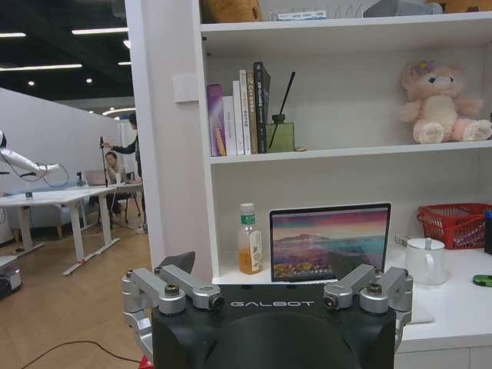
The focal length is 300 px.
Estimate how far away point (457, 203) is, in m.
1.111
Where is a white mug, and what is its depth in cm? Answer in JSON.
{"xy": [424, 260], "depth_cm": 73.5}
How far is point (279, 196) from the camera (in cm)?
108.5
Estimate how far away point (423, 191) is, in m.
1.102
